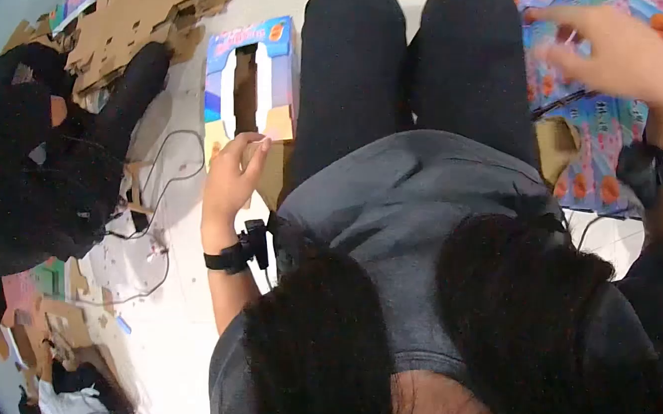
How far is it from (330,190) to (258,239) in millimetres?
139

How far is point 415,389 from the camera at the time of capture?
0.159m

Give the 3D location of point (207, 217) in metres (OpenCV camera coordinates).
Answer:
(-0.167, 0.015, 0.386)

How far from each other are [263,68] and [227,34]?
18.0 centimetres

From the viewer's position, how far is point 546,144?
397 mm

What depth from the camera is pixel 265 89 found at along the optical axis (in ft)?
2.365

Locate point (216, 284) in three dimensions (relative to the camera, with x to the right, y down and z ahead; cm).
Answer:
(-15.9, 10.2, 38.1)

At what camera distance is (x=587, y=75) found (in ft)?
0.475

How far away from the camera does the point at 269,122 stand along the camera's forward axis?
719 mm

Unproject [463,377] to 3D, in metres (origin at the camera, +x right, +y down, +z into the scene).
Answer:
(0.076, 0.111, 0.159)

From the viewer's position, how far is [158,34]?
80.7cm

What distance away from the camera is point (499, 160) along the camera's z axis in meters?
0.351

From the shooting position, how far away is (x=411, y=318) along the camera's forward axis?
7.34 inches

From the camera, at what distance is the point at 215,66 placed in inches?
29.12

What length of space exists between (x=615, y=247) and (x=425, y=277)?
1.176m

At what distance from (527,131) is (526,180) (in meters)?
0.067
